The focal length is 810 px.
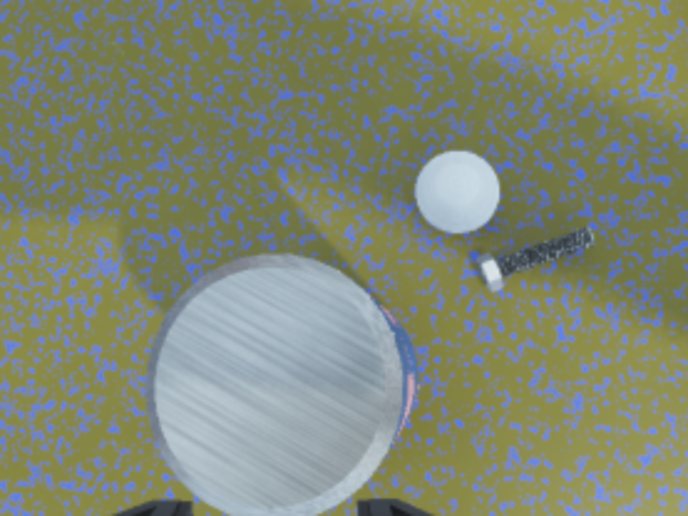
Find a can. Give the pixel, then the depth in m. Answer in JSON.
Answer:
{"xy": [279, 388], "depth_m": 0.201}

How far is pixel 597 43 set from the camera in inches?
12.80

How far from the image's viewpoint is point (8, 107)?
0.354 m

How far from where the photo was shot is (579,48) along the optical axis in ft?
1.068

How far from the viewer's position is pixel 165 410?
204 millimetres

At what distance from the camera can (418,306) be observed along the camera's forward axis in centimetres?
32.1

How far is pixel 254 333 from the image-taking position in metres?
0.203

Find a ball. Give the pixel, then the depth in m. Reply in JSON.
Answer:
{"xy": [458, 192], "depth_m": 0.293}

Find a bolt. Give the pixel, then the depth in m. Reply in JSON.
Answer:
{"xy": [532, 256], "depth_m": 0.309}

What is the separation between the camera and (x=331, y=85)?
33.7 centimetres

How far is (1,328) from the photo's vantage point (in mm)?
341

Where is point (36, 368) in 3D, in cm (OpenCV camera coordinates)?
(-12.8, 4.6, 33.7)

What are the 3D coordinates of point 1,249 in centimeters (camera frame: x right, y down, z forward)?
(-14.8, -0.4, 34.6)
